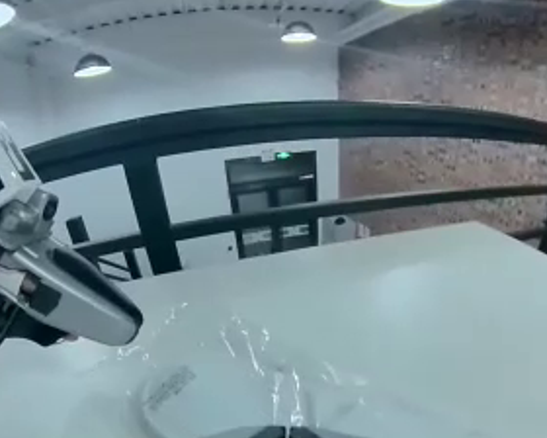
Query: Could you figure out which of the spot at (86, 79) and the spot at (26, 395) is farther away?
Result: spot at (86, 79)
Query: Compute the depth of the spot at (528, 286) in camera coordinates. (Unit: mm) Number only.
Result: 300
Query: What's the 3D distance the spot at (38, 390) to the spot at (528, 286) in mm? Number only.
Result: 573
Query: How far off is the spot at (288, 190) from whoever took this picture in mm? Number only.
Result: 5782
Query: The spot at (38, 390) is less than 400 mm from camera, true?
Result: yes
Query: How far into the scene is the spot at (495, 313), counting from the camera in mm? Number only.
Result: 263
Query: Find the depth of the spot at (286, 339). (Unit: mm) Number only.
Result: 265
